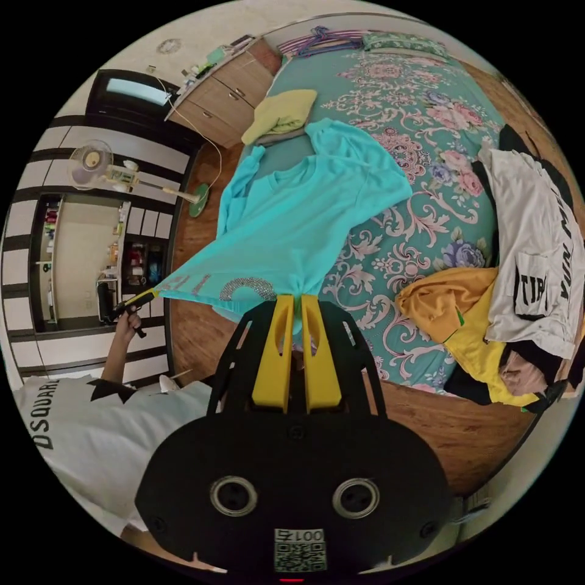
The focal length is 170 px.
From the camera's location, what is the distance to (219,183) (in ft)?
6.679

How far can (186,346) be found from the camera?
108.23 inches

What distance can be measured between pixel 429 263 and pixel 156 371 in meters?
4.586

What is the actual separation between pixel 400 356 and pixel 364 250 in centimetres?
36.4

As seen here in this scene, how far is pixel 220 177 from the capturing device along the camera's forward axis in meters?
2.037

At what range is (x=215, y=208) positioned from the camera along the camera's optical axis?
2085mm

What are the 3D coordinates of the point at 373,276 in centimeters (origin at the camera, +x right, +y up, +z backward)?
(26.5, 7.2, -51.3)

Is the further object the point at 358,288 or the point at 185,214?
the point at 185,214

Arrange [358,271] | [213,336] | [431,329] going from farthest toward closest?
[213,336], [358,271], [431,329]

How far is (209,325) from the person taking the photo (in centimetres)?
228.8

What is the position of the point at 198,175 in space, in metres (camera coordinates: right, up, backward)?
(-1.687, 2.242, -2.362)

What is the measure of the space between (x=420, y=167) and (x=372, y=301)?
1.714ft

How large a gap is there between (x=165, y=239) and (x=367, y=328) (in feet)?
11.778

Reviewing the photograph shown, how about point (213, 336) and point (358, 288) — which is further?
point (213, 336)

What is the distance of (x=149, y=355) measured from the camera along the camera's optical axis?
2.741 m

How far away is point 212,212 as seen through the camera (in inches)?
83.46

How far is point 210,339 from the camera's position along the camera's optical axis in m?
2.315

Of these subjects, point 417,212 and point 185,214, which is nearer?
point 417,212

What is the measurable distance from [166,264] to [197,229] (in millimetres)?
1124

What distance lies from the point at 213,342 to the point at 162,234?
2.258m

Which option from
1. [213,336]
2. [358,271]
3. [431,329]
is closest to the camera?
[431,329]

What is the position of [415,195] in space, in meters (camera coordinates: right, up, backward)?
(0.410, 0.338, -0.416)

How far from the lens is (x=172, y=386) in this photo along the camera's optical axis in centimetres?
187.4
